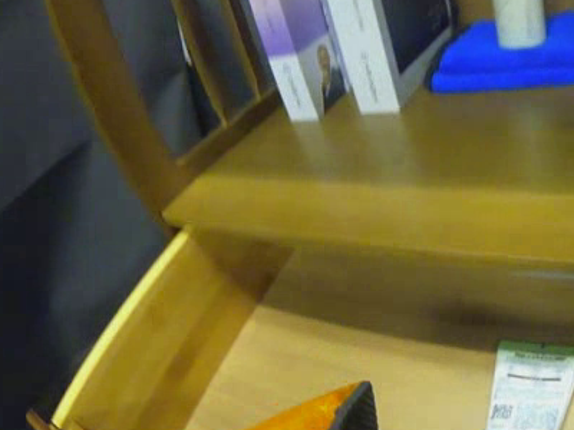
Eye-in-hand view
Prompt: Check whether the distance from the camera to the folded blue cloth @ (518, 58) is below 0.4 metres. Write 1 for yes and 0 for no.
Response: 1

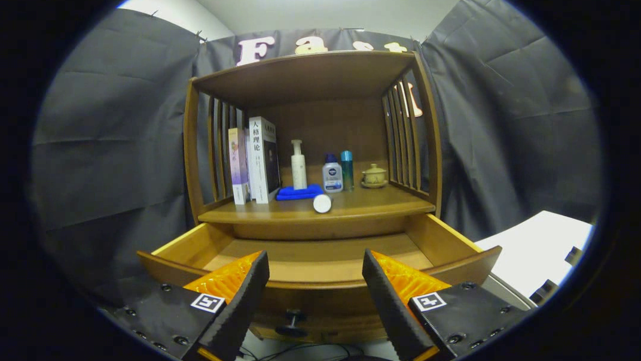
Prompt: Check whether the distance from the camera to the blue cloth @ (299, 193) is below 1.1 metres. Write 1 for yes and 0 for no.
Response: 1

